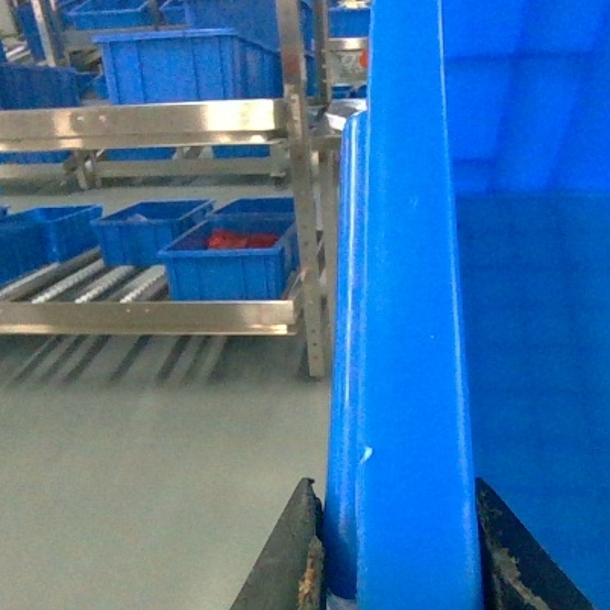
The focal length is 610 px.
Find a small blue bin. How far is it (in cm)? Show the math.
Position in the image: (216, 275)
Edges: (160, 257), (296, 257)
Apparent size = 296 - 160 = 136 px
Physical size ~ 39.8 cm
Distance from the camera = focal length * physical size / apparent size = 610 * 39.8 / 136 = 178.5 cm
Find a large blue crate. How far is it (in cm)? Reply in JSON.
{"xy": [149, 66], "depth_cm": 144.9}
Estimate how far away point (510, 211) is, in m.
0.291
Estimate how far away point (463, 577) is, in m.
0.077
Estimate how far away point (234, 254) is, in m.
1.690
